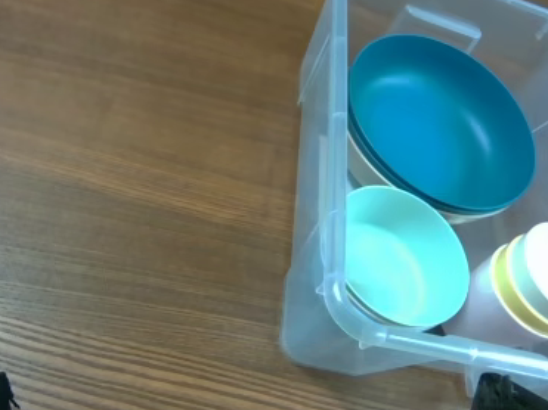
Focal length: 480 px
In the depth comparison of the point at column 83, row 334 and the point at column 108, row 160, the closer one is the point at column 83, row 334.
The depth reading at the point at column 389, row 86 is five hundred fourteen millimetres.
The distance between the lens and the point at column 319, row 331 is three hundred sixteen millimetres.
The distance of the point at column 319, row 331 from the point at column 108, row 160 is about two hundred thirty-two millimetres.
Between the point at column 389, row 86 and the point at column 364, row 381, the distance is three hundred millimetres.
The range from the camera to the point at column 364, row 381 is three hundred eighty millimetres.
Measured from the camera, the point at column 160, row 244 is three hundred eighty-four millimetres away.
